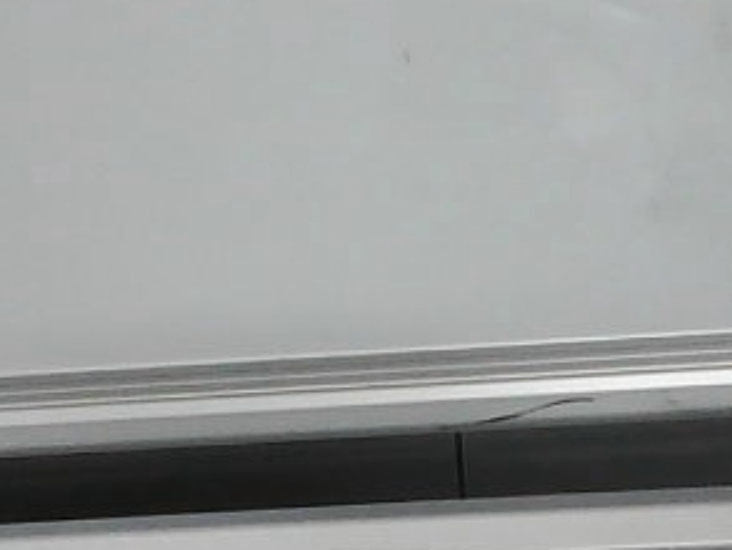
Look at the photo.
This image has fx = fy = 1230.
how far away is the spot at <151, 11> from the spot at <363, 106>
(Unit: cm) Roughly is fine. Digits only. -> 4
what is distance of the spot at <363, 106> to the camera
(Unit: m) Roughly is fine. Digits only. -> 0.22
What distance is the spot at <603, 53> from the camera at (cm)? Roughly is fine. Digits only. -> 21
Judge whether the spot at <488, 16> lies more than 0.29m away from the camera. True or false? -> False
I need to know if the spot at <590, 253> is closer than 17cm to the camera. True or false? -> False
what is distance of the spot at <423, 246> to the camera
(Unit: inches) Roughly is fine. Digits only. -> 9
